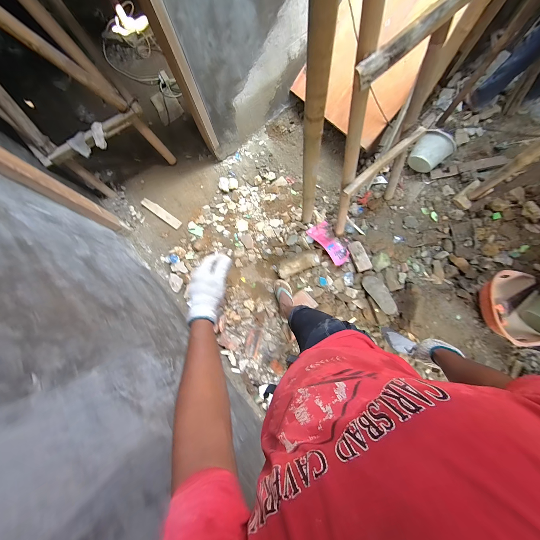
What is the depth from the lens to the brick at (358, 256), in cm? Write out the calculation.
Opposite edges: (352, 241), (366, 271)
True size across the line of sight: about 22.4 cm
Size in pixels = sqrt((366 - 352)^2 + (271 - 241)^2) = 33 px
Focal length: about 230 px
Distance = focal length * true size / size in pixels = 230 * 22.4 / 33 = 156.1 cm
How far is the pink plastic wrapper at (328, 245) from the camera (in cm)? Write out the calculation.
Opposite edges: (314, 225), (344, 264)
True size across the line of sight: about 33.5 cm
Size in pixels = sqrt((344 - 314)^2 + (264 - 225)^2) = 49 px
Distance = focal length * true size / size in pixels = 230 * 33.5 / 49 = 157.2 cm
